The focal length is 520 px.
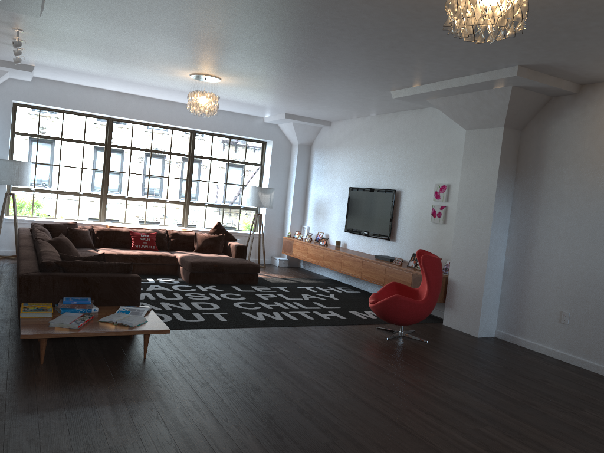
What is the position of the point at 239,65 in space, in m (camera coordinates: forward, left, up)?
(6.37, 0.76, 1.96)

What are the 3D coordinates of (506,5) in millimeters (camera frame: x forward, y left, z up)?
(2777, -1088, 1173)

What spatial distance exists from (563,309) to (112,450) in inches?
190

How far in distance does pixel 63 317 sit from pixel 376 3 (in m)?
3.50

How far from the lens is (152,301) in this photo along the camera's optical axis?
647 cm

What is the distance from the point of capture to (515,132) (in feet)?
20.7

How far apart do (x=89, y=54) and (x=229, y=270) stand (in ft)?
11.7

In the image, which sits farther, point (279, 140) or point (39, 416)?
point (279, 140)

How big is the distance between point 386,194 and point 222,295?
311cm

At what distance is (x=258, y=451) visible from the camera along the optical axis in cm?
301

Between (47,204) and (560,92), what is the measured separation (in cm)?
822

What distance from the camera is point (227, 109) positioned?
10.0 meters

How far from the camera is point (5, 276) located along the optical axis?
703 cm

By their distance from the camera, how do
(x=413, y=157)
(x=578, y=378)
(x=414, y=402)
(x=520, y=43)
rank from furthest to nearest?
(x=413, y=157)
(x=578, y=378)
(x=520, y=43)
(x=414, y=402)

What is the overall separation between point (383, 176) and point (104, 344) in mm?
5435

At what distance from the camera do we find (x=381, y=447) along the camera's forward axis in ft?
10.5

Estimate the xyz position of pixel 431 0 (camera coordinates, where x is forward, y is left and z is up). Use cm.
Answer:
(379, -94, 164)

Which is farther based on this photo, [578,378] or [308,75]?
[308,75]

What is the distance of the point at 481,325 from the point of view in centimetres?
634

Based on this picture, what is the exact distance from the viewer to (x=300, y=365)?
4.61 meters

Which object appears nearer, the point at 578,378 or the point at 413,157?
the point at 578,378

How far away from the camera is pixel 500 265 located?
21.0 ft

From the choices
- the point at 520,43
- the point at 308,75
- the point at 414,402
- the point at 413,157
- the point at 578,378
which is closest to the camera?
the point at 414,402
